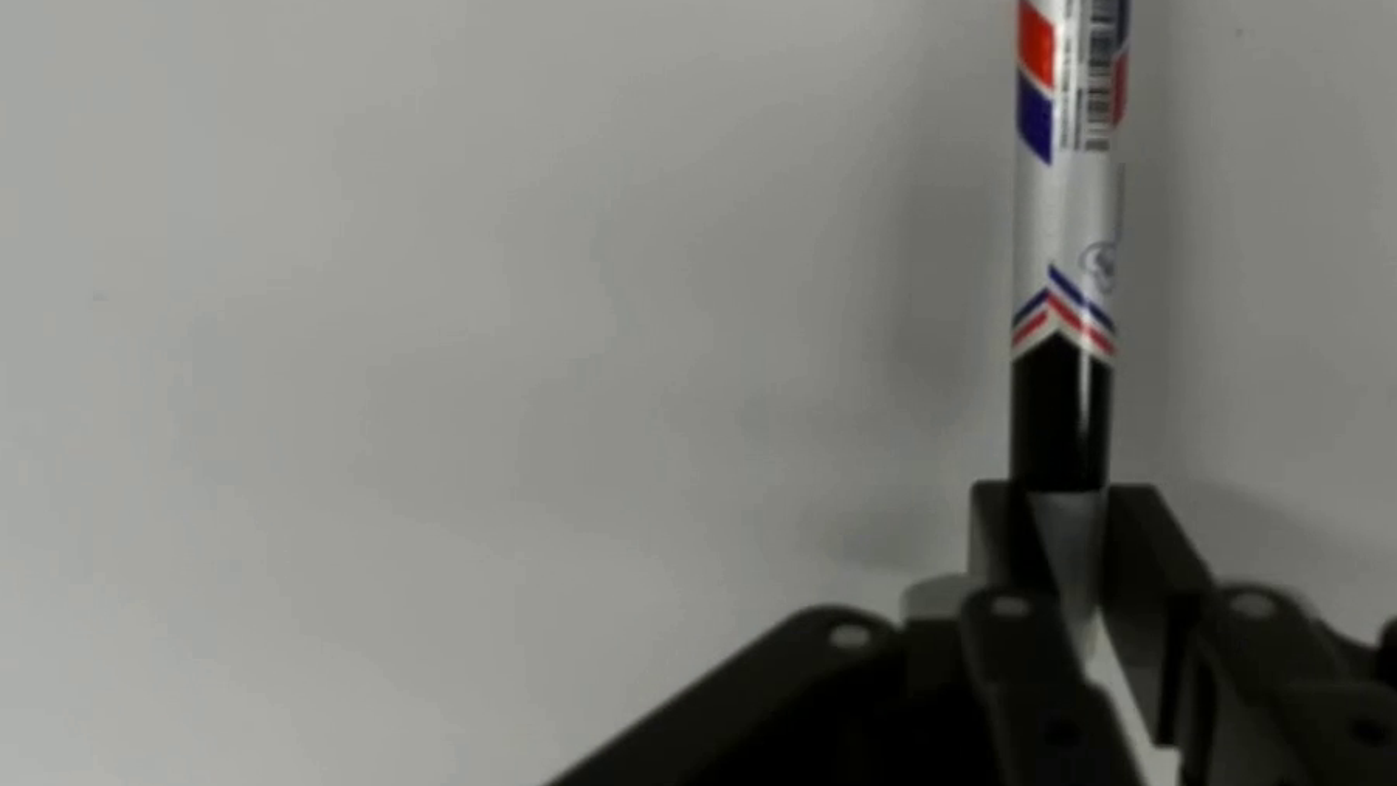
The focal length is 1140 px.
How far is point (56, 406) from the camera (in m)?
0.206
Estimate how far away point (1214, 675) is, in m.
0.119
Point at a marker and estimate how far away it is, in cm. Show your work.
Location: (1065, 107)
Edges: (1015, 178), (1122, 180)
Span in pixels = √((1122 − 1015)² + (180 − 178)²) = 107 px
Physical span ≈ 1.5 cm
Distance = focal length × physical span / span in pixels = 1140 × 1.5 / 107 = 16.0 cm
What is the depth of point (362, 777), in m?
0.228
